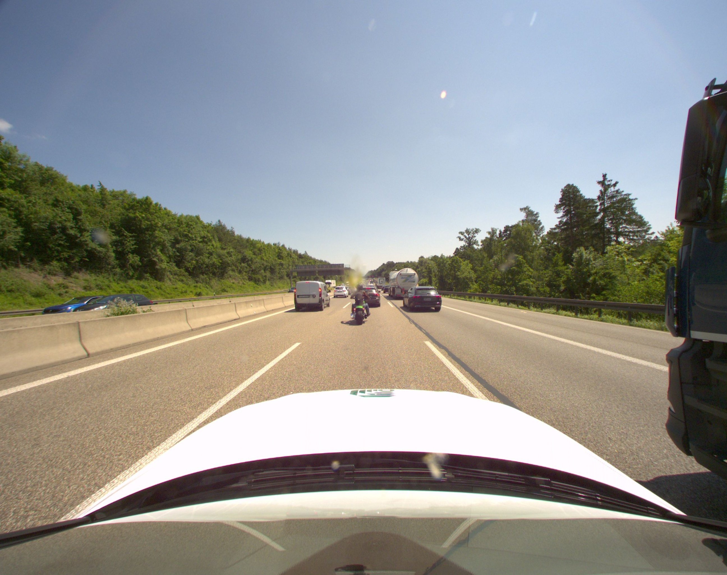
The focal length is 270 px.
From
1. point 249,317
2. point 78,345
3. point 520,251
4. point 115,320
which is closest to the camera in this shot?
point 78,345

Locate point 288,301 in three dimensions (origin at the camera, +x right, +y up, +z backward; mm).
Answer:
(-6350, -1234, -21517)

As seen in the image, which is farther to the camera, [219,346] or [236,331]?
[236,331]

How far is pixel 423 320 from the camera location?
1193 centimetres

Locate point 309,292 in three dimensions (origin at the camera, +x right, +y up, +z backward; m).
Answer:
(-3.57, -0.42, -16.37)

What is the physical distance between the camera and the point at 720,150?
59.9 inches

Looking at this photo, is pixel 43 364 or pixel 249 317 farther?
pixel 249 317

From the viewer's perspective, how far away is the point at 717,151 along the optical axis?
1.57 m

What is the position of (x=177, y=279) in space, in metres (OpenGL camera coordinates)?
(-36.18, 1.26, -51.60)

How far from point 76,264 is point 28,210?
7.34m

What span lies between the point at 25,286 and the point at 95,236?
1264cm

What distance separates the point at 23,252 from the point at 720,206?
47.4 metres

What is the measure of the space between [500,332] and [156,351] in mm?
9631

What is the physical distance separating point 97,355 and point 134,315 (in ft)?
4.73

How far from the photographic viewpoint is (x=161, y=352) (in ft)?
21.9

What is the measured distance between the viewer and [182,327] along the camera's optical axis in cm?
941

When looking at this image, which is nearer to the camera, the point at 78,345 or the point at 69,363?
the point at 69,363

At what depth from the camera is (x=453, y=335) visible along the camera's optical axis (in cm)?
828

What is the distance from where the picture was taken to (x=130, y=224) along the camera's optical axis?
40.5 meters

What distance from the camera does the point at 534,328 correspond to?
9317 millimetres

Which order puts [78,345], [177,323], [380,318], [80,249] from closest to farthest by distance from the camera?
[78,345]
[177,323]
[380,318]
[80,249]

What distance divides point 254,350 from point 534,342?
7092 millimetres

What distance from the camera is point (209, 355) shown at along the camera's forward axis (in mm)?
6227
